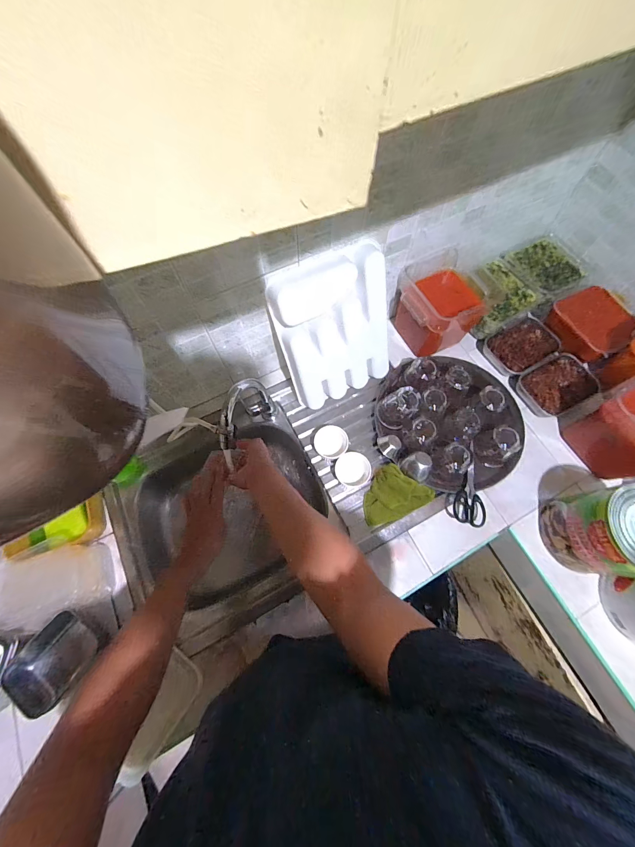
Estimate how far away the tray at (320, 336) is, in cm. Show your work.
Edges: (317, 258), (362, 388)
True size ≈ 30.1 cm
Size in pixels = √((362 − 317)² + (388 − 258)²) = 138 px
Focal length ≈ 320 px
Distance from the camera = focal length × true size ÷ size in pixels = 320 × 30.1 ÷ 138 = 69.8 cm
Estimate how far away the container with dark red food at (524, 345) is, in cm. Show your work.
Edges: (490, 363), (547, 328)
True size ≈ 17.5 cm
Size in pixels = √((547 − 490)² + (363 − 328)²) = 67 px
Distance from the camera = focal length × true size ÷ size in pixels = 320 × 17.5 ÷ 67 = 83.6 cm
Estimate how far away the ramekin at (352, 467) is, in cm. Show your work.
Edges: (333, 469), (372, 469)
True size ≈ 8.8 cm
Size in pixels = 372 − 333 = 39 px
Distance from the camera = focal length × true size ÷ size in pixels = 320 × 8.8 ÷ 39 = 72.2 cm
